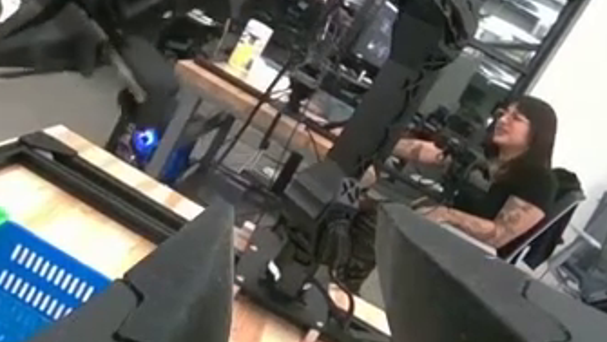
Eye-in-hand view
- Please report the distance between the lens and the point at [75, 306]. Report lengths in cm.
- ~48.1 centimeters
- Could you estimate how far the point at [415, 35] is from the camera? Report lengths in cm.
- ~64.7 centimeters
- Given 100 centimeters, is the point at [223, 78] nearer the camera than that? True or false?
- False
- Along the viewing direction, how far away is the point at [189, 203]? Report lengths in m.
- ~0.871 meters
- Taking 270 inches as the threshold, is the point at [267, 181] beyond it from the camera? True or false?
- False
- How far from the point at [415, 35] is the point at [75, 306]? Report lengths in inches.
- ~17.3 inches
